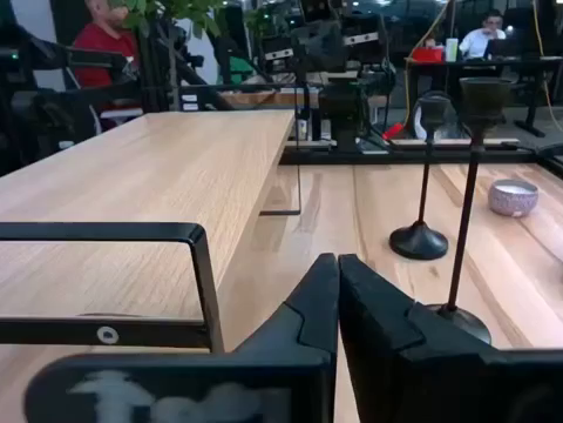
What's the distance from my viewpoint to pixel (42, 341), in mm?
140 mm
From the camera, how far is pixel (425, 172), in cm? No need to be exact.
41 cm
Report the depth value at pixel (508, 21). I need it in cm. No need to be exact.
381 cm
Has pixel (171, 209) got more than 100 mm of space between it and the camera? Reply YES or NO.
YES
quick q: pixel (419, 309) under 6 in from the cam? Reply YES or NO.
YES
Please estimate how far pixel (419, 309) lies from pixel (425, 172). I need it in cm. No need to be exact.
37 cm
